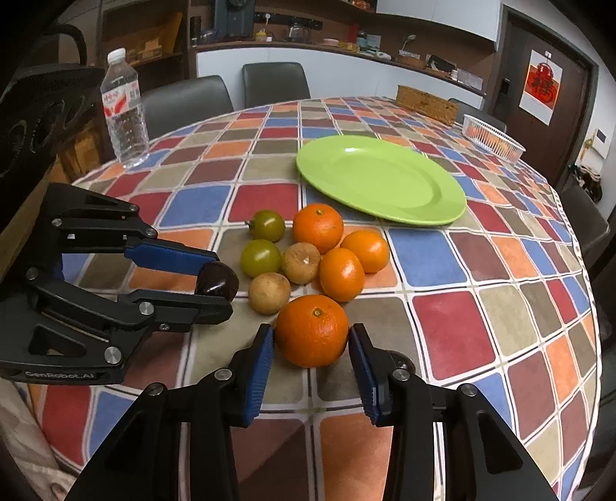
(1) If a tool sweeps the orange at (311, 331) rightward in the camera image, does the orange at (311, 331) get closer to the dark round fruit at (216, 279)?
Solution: no
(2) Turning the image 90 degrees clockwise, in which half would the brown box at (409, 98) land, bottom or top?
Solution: bottom
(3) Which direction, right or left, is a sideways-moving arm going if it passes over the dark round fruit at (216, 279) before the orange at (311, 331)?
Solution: right
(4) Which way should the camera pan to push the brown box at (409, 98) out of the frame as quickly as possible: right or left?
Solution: left
